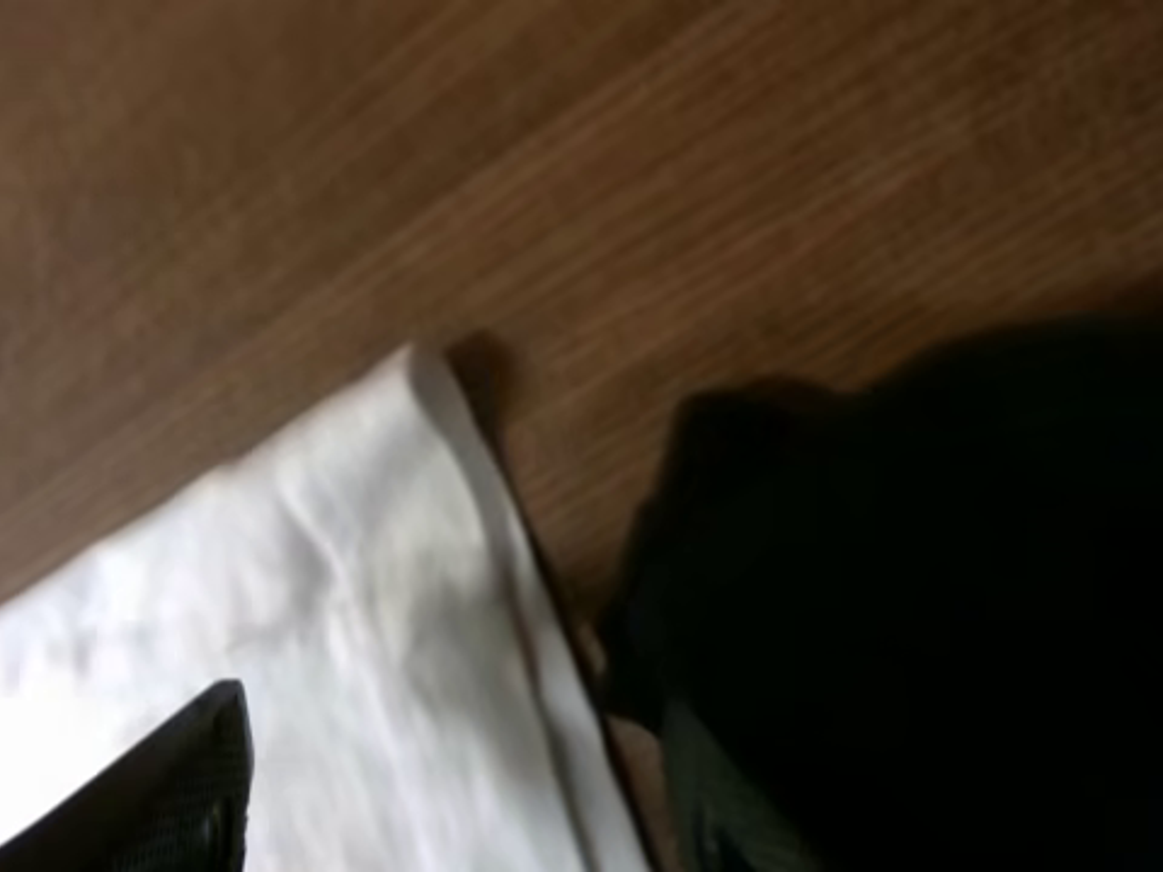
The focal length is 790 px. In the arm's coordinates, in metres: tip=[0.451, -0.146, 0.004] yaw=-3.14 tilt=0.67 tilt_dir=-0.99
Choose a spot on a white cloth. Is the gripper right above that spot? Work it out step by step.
White cloth: at (325, 580)
Going straight down, the gripper lands at: (520, 697)
Gap right in the image ≈ -0.033 m
Gap up in the image ≈ 0.015 m
Image right, in the arm's axes = (cos(yaw), sin(yaw)) = (cos(-3.14), sin(-3.14)) = (-1.000, -0.002)
Image up, in the arm's axes = (-sin(yaw), cos(yaw)) = (0.002, -1.000)
Move = gap right × image right + gap up × image up = -0.033 × (-1.000, -0.002) + 0.015 × (0.002, -1.000) = (0.033, -0.015) m
Target = tip + move = (0.451, -0.146) + (0.033, -0.015) = (0.484, -0.161) m
Length of the move = √(0.033² + (-0.015)²) = 0.036 m
Lined up (within 0.02 m)? 0.036 ≥ 0.02, so no
